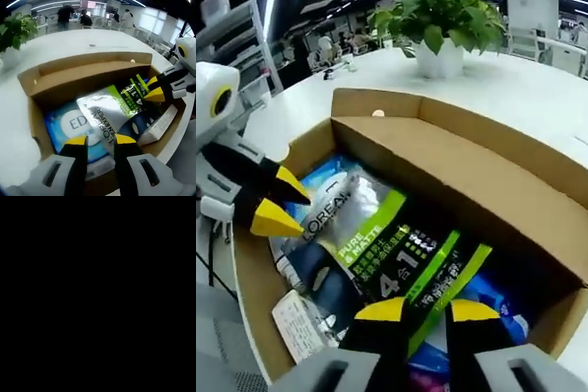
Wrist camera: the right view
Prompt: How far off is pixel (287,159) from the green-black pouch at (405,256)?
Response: It comes to 19.0 centimetres.

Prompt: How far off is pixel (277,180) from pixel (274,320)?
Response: It comes to 12.8 centimetres.

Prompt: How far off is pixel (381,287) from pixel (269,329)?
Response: It comes to 8.8 centimetres.

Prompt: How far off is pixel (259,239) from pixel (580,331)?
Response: It comes to 33.0 centimetres.

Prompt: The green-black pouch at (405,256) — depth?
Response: I'd estimate 13.3 centimetres.

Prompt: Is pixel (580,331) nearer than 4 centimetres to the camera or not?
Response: no

